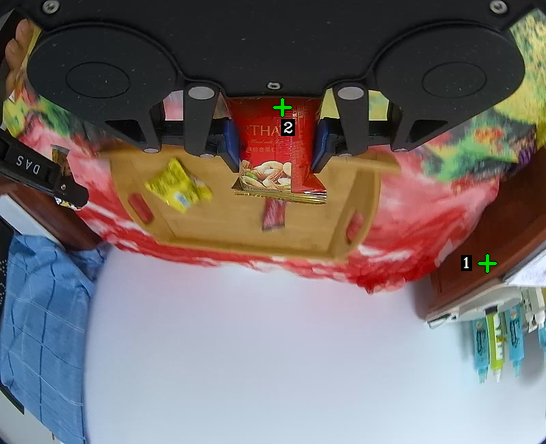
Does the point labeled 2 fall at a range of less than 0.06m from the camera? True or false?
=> False
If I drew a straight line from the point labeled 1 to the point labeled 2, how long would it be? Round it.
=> ~0.47m
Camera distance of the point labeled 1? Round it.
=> Close to 0.35m.
